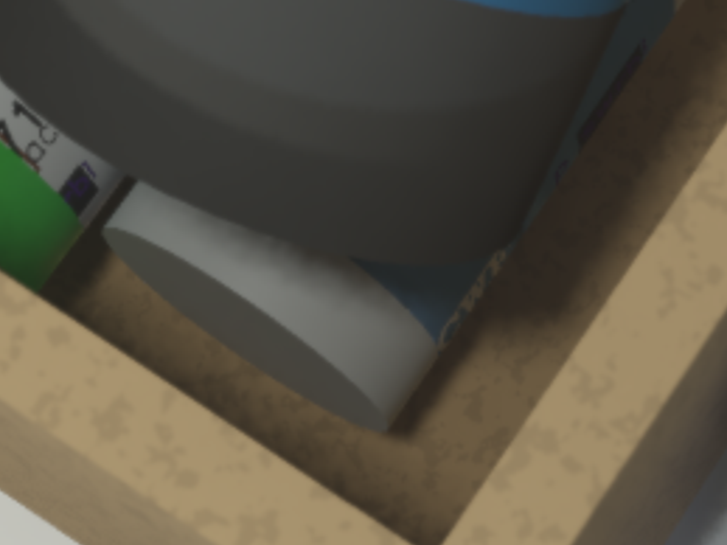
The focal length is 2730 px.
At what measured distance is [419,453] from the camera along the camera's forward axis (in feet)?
1.596

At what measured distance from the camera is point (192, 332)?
0.495 metres

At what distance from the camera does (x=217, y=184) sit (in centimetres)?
36.4

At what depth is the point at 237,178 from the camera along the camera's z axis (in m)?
0.363
